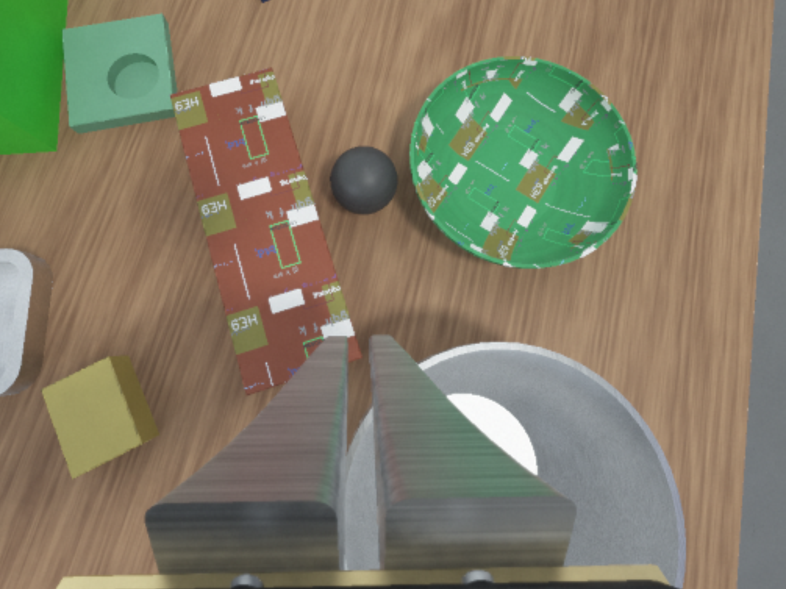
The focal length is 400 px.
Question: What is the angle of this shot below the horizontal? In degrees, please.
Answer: 81

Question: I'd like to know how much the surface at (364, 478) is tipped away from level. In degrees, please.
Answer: 61

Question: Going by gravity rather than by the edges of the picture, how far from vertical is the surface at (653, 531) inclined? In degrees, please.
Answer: 4

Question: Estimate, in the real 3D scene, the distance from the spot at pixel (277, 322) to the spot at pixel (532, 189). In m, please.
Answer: 0.191

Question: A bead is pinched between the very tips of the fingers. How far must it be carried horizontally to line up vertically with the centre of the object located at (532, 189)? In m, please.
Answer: 0.152

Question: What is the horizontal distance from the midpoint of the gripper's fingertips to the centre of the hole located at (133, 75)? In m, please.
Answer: 0.242

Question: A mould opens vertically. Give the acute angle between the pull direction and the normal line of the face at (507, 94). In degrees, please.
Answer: 40

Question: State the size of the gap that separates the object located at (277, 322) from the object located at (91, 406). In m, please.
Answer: 0.066

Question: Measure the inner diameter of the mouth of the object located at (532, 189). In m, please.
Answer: 0.134

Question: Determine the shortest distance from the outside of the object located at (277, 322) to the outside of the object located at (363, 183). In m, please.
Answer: 0.013

